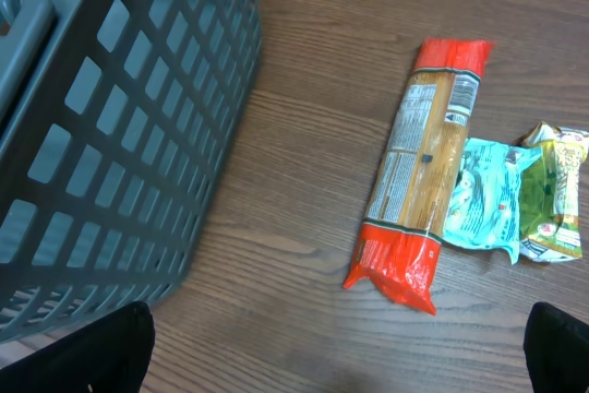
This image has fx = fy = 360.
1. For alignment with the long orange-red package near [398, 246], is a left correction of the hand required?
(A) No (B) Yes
A
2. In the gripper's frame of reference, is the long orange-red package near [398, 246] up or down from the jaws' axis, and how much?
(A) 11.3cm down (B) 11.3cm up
A
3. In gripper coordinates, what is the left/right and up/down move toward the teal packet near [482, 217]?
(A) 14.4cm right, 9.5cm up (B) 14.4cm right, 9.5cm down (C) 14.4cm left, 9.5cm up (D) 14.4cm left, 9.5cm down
B
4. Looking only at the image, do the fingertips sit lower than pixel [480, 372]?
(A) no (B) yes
A
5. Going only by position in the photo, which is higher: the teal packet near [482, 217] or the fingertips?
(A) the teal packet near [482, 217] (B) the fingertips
A
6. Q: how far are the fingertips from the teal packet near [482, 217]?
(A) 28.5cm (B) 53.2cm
A
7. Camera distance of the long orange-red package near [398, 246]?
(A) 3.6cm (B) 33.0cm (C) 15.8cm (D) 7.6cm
B
